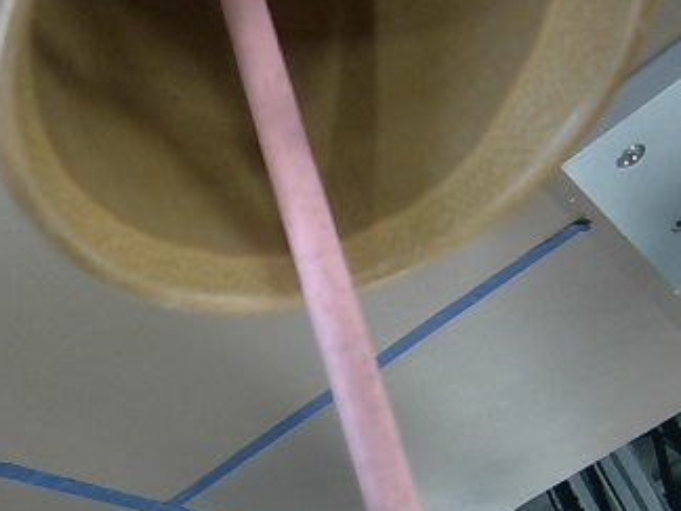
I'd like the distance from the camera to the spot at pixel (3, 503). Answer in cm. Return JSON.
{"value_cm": 41.1}
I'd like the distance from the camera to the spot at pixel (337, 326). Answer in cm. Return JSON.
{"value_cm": 13.2}
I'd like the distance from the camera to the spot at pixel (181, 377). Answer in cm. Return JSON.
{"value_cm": 38.4}
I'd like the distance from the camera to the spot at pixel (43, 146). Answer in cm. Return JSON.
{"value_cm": 11.3}
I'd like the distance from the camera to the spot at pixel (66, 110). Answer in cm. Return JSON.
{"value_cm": 12.9}
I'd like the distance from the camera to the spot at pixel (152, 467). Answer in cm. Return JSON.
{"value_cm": 43.0}
